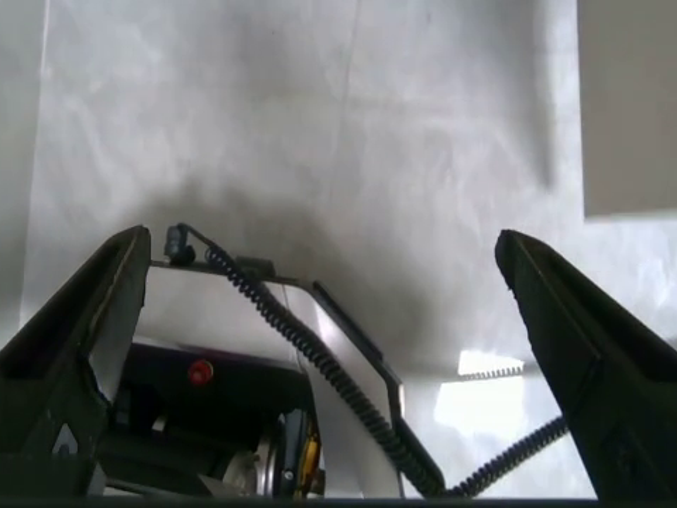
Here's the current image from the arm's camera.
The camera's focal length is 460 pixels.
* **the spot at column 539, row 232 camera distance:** 29.8 inches.
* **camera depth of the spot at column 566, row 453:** 30.0 inches.
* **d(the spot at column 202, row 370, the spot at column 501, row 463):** 20.7 inches.
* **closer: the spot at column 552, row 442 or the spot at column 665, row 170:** The spot at column 665, row 170.
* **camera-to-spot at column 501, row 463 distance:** 30.6 inches.
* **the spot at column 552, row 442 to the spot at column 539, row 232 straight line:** 13.0 inches.
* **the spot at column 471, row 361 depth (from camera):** 30.9 inches.
